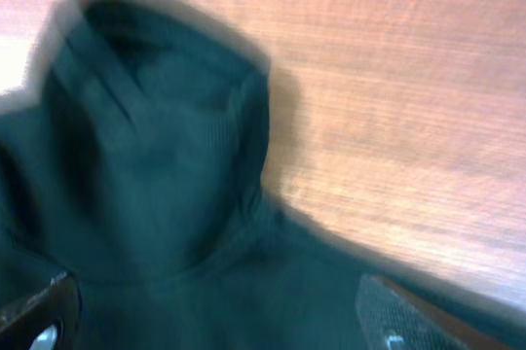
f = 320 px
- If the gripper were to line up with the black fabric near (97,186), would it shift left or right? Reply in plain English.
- From the hand's current position, the black fabric near (97,186) is to the left.
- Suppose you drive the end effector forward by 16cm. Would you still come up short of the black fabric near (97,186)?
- No
